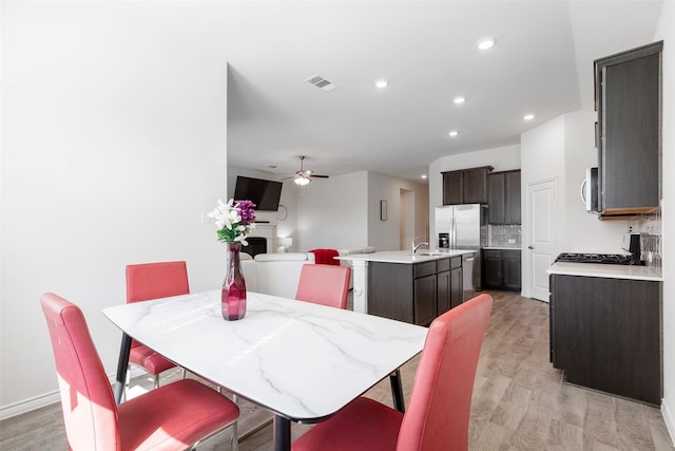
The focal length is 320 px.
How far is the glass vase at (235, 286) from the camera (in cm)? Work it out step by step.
Endpoints: (233, 241), (233, 320)
Physical size ≈ 36.7 cm
Size in pixels = 320 − 241 = 79 px
Depth = focal length × physical size / size in pixels = 320 × 36.7 / 79 = 148.7 cm
